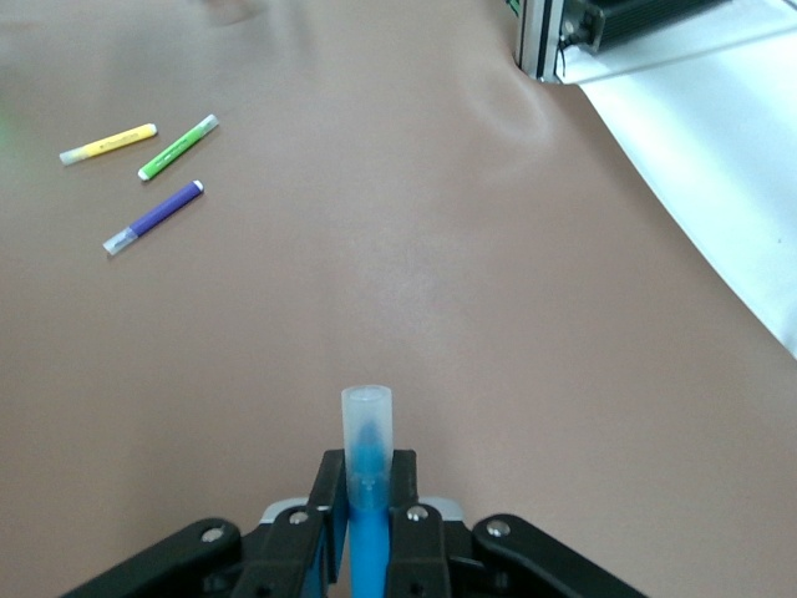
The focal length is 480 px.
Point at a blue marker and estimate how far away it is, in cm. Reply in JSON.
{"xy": [192, 189], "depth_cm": 58.2}
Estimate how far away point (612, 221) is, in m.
0.492
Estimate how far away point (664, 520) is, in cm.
33.7
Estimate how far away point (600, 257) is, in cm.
46.9
